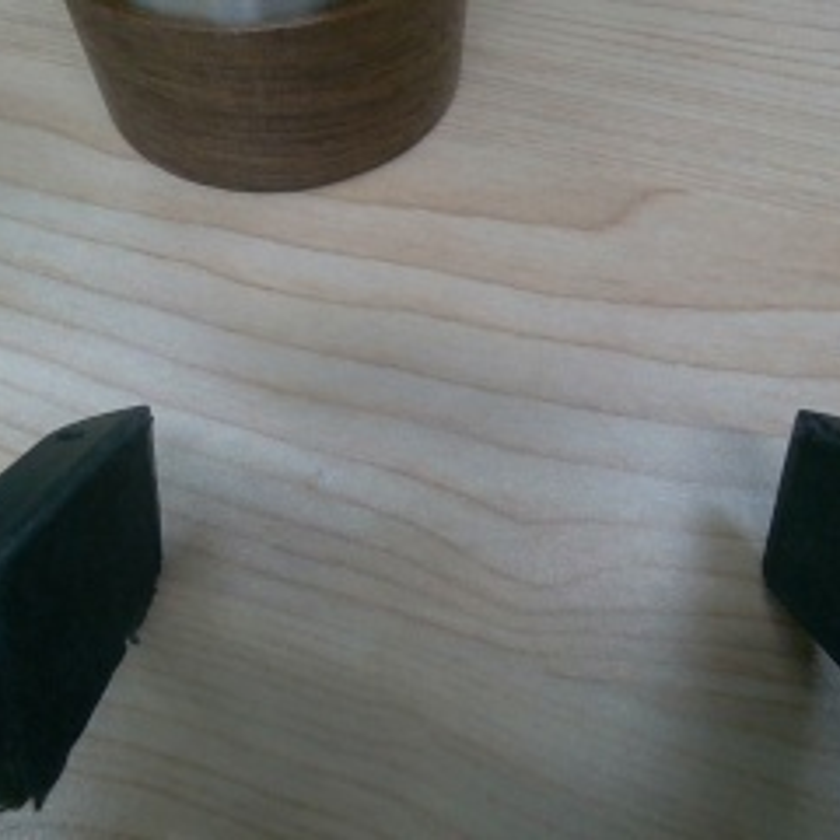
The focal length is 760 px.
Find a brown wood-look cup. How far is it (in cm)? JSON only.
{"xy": [260, 106], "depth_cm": 11.7}
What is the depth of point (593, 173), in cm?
13.5
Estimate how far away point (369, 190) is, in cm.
13.3
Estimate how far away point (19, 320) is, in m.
0.12
